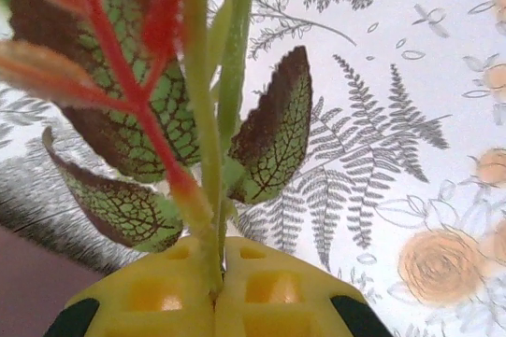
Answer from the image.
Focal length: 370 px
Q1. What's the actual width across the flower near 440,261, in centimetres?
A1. 3.9 cm

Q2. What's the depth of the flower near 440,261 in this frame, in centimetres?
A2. 18.5 cm

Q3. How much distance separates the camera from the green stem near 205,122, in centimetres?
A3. 7.3 cm

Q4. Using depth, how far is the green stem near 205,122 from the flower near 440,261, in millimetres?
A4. 179 mm

